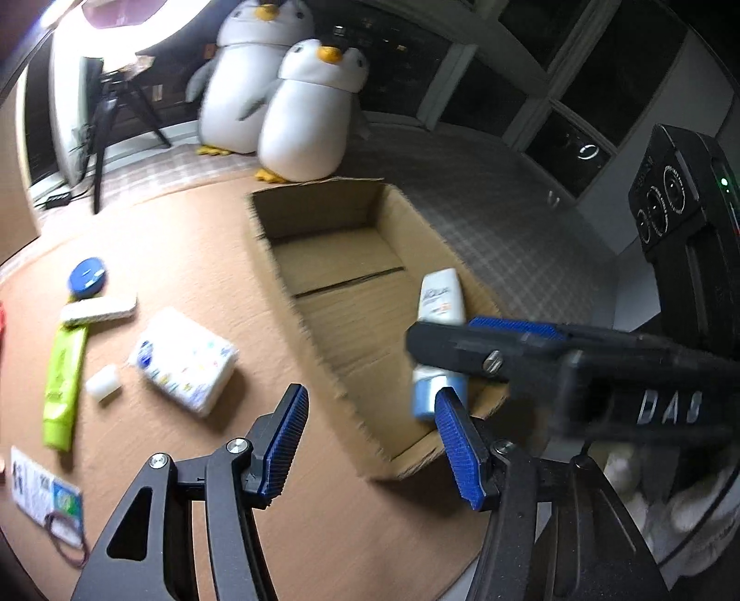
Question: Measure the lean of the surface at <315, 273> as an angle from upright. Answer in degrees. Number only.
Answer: 88

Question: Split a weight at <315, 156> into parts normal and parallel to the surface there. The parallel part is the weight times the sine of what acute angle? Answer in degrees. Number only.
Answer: 88

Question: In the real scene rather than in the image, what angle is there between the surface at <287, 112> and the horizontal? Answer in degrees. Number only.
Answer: 78

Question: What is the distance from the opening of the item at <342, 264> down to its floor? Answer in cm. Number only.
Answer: 6

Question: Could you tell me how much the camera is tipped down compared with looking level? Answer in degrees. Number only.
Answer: 49

